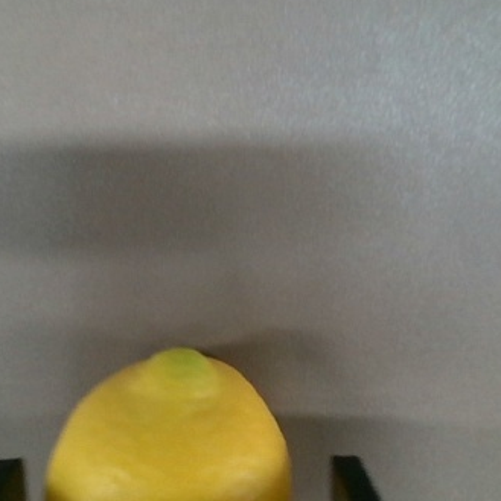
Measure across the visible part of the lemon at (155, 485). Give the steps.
Actual size: about 5.6 cm
Endpoints: (46, 485), (290, 485)
Size in pixels = 290 - 46 = 244 px
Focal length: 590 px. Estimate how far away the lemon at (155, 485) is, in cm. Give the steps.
Depth = focal length * actual size / size in pixels = 590 * 5.6 / 244 = 13.5 cm
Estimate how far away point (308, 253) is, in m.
0.158
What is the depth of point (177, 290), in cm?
16.4
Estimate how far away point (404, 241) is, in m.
0.154
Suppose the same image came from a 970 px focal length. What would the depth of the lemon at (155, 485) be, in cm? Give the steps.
Depth = focal length * actual size / size in pixels = 970 * 5.6 / 244 = 22.3 cm
